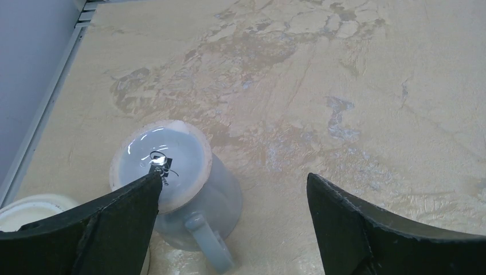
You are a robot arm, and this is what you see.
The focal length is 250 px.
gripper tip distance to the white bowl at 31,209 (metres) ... 0.133
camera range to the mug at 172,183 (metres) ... 0.154
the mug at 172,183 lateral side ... left
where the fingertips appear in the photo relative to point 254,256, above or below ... above
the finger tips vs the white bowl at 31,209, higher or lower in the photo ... higher
